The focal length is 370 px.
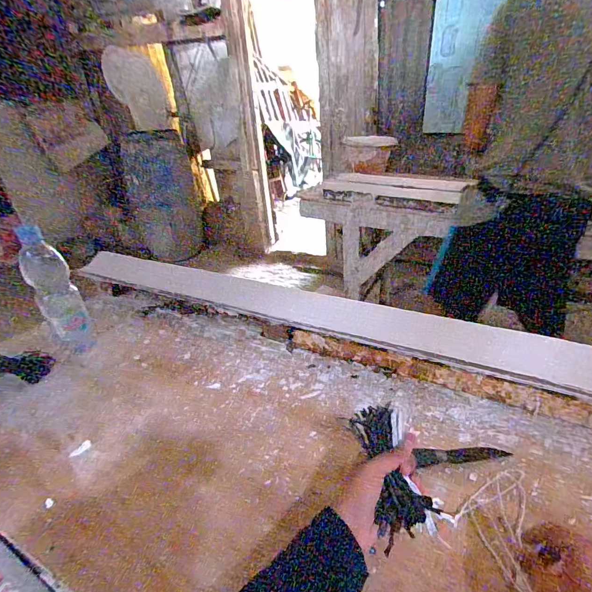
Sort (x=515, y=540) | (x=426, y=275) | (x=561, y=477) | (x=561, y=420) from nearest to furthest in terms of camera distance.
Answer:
(x=515, y=540)
(x=561, y=477)
(x=561, y=420)
(x=426, y=275)

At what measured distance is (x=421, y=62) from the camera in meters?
2.185

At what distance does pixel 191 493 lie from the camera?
453 millimetres

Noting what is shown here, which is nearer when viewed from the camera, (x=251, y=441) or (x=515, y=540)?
(x=515, y=540)

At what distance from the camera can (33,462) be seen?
1.781 ft

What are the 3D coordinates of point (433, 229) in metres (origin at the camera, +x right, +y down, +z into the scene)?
(0.538, -0.251, 1.429)

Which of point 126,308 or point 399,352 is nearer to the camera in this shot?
point 399,352

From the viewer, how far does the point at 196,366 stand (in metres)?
0.666

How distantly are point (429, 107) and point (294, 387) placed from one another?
224.9 centimetres

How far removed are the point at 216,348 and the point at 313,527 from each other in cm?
42.3

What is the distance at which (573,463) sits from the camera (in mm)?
440

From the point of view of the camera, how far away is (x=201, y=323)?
0.794 metres

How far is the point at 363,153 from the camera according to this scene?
6.166ft

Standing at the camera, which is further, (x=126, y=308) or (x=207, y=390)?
(x=126, y=308)

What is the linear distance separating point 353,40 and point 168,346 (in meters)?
2.164

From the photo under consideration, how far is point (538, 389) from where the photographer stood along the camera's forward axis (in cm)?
49.4

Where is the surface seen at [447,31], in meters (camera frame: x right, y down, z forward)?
(0.811, -1.391, 2.048)

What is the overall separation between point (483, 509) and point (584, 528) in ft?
0.350

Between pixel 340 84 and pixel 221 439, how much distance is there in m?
2.386

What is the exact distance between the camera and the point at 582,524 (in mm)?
374

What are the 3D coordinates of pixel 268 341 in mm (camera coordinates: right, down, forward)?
(-53, 92, 716)

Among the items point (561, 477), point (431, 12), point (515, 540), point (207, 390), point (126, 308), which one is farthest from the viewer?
point (431, 12)

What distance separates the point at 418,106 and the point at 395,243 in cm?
122.1
